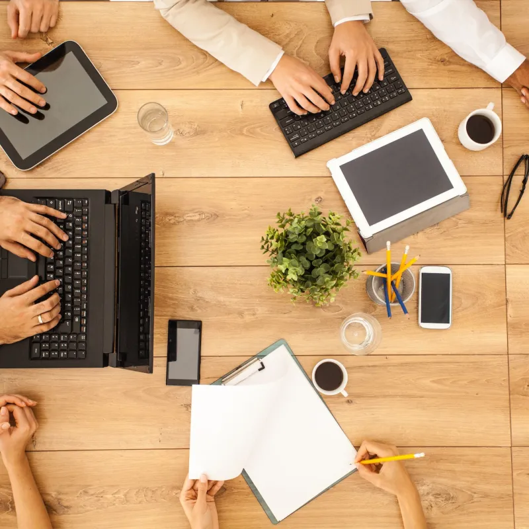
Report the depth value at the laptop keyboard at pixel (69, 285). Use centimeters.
144.7 cm.

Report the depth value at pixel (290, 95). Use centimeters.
146.3 cm.

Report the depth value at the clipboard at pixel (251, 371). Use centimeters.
146.2 cm.

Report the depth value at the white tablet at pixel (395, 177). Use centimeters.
143.8 cm.

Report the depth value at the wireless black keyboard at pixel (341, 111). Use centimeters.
147.7 cm.

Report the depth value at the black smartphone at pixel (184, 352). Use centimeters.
146.3 cm.

